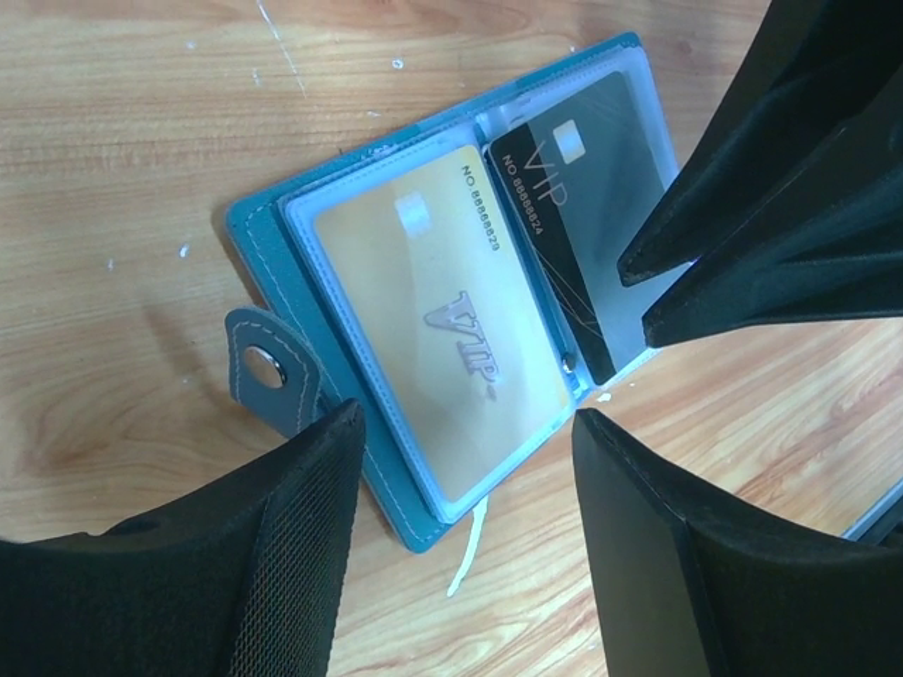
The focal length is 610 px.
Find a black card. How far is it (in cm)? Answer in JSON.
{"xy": [573, 161], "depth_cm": 18.4}
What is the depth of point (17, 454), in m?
0.12
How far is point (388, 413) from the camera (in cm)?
15.5
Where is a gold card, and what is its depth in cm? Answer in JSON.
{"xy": [416, 243], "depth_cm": 15.9}
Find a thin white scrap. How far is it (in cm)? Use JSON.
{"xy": [483, 507], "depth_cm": 19.0}
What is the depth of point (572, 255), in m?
0.19
